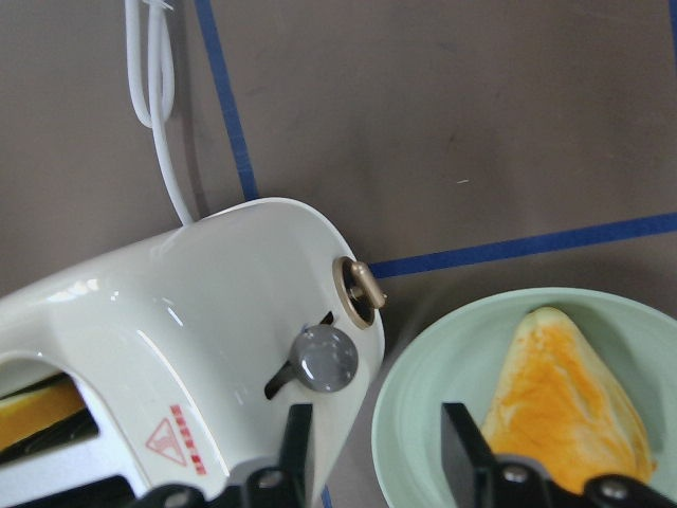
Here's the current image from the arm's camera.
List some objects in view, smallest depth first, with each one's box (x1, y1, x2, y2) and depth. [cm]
1. white toaster: [0, 198, 384, 507]; 15.0 cm
2. toasted bread slice: [0, 377, 86, 451]; 16.6 cm
3. toasted bread slice: [481, 307, 655, 493]; 24.1 cm
4. light green plate: [372, 288, 677, 508]; 29.1 cm

